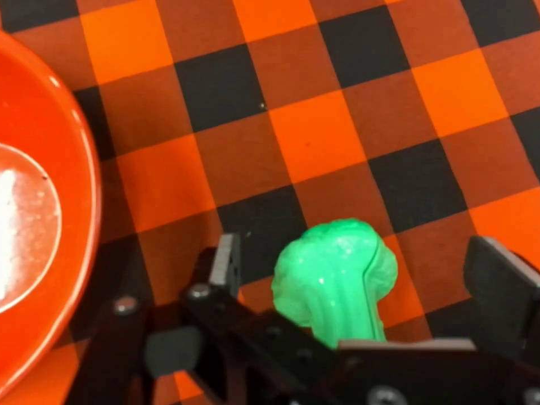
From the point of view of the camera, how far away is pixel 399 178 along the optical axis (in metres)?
0.210

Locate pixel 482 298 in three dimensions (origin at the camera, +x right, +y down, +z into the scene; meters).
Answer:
(0.077, 0.035, 0.148)

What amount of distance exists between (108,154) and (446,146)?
0.173 meters

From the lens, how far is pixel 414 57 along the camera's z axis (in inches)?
8.74

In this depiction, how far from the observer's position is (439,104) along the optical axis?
0.218 meters

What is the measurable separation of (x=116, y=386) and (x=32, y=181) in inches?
6.11

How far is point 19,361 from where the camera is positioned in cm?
13.8

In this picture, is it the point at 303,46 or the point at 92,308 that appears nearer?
the point at 92,308

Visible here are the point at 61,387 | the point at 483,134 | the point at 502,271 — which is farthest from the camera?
the point at 483,134

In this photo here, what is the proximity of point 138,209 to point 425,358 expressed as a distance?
6.01 inches

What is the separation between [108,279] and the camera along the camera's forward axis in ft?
0.649

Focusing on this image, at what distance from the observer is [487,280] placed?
0.474ft

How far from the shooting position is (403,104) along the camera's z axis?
21.7 cm

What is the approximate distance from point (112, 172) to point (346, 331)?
0.451 feet

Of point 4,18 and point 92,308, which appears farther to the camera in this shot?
point 4,18

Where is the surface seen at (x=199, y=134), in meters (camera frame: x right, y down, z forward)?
(-0.036, -0.035, 0.212)

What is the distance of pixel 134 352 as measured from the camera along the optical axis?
0.091m

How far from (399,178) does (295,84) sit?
0.240 ft

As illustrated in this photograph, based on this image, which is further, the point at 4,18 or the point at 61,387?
the point at 4,18

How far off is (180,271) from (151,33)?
12.7 cm

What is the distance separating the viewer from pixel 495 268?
0.141 m

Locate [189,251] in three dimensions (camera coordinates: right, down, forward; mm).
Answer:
(-39, 24, 201)

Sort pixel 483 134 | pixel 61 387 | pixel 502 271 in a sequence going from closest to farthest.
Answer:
pixel 502 271 < pixel 61 387 < pixel 483 134
